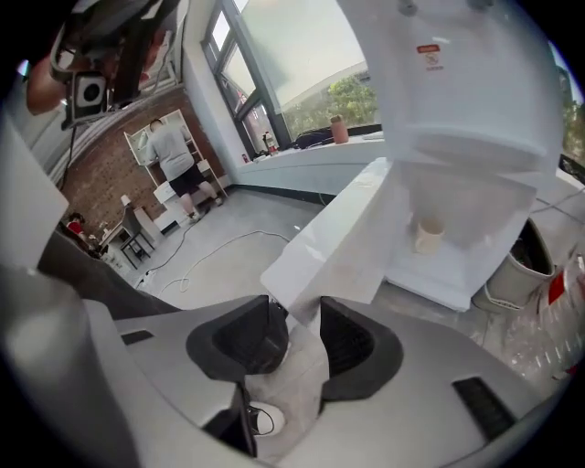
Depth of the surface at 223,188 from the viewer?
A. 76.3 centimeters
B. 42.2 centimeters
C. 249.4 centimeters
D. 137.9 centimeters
C
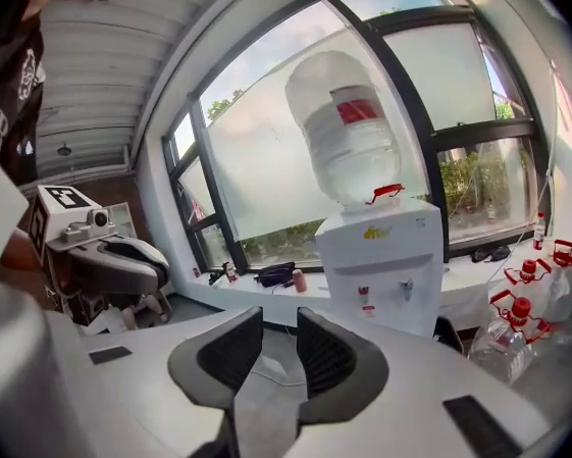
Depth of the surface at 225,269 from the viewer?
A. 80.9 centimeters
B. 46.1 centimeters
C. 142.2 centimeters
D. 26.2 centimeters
C
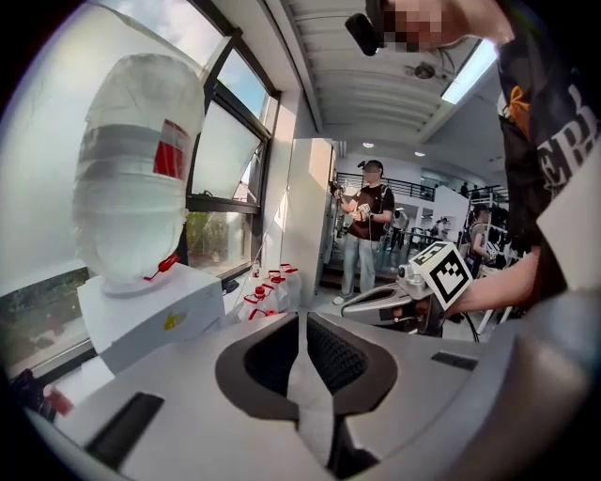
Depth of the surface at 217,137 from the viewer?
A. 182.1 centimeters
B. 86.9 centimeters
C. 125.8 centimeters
B
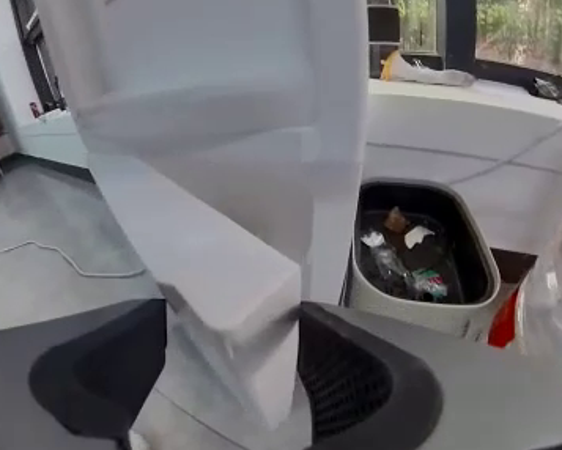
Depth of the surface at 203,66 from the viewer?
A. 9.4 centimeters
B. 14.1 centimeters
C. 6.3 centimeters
B
